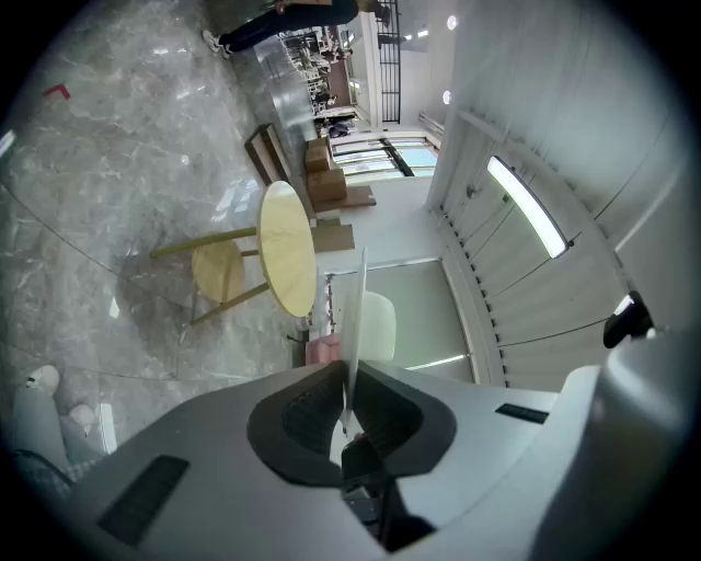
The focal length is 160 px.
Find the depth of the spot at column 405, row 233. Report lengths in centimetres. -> 292.6 centimetres
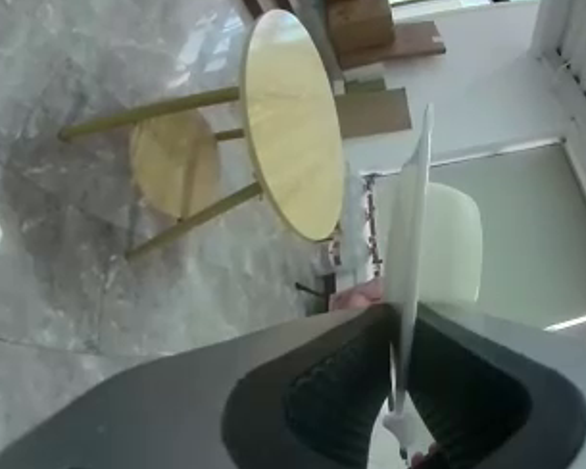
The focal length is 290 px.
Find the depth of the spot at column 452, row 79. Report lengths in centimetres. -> 248.1 centimetres
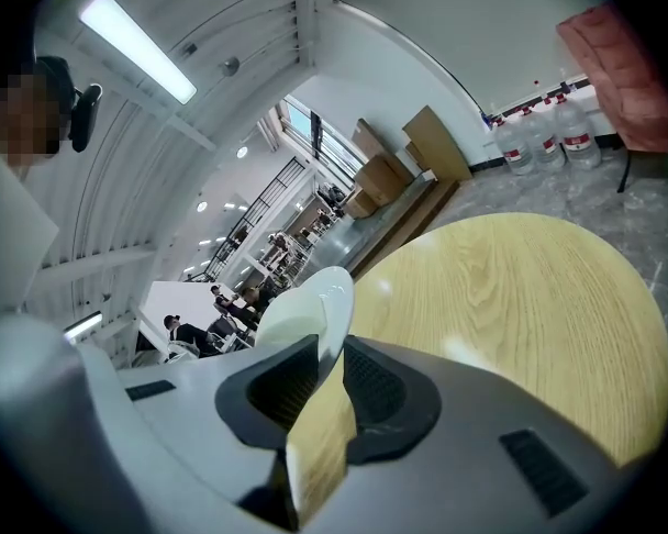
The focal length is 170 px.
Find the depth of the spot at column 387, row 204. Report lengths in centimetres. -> 247.1 centimetres
